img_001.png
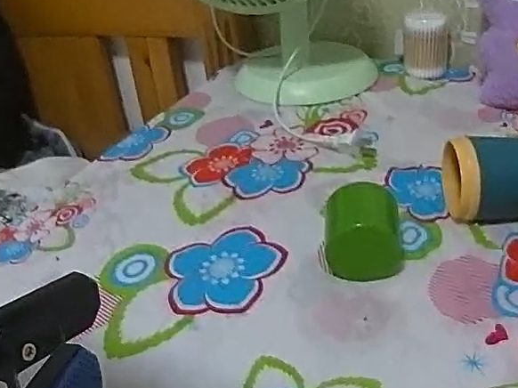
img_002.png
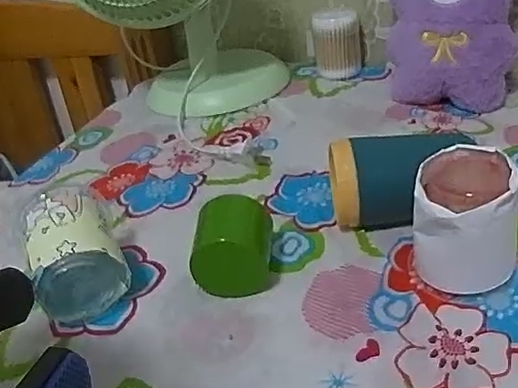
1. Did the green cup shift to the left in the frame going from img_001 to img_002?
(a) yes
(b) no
(a)
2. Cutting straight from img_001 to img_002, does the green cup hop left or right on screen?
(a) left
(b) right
(a)
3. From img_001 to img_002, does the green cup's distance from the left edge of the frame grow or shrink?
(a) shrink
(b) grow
(a)
